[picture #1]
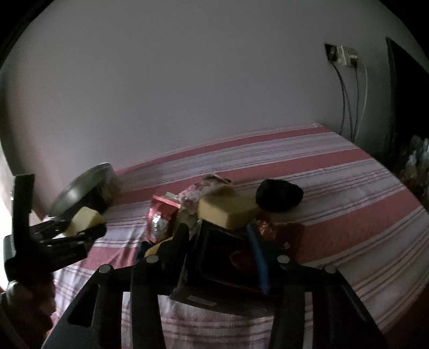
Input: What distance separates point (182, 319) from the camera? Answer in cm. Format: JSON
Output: {"answer_cm": 12.9}
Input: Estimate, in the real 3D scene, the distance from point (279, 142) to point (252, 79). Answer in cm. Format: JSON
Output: {"answer_cm": 22.4}
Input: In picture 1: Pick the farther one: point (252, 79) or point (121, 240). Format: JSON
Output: {"answer": "point (252, 79)"}
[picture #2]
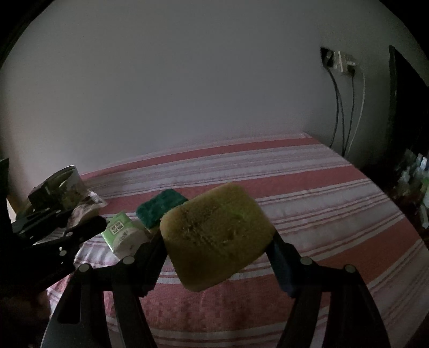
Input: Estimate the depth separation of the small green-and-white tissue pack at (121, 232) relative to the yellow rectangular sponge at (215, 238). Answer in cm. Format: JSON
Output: {"answer_cm": 8.5}
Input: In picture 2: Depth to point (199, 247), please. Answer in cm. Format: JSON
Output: {"answer_cm": 8.5}
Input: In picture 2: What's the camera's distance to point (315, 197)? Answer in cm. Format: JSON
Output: {"answer_cm": 23.0}
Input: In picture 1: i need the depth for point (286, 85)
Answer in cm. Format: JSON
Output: {"answer_cm": 44.3}
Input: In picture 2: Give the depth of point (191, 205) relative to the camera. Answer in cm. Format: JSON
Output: {"answer_cm": 9.8}
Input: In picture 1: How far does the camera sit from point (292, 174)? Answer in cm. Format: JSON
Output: {"answer_cm": 28.8}
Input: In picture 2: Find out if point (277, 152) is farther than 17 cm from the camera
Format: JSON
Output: {"answer": true}
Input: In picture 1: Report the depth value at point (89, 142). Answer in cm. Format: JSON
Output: {"answer_cm": 49.0}
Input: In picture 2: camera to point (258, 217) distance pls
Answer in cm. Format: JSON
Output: {"answer_cm": 9.4}
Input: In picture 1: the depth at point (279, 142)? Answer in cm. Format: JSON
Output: {"answer_cm": 41.6}
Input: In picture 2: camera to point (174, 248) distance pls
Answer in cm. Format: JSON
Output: {"answer_cm": 8.5}
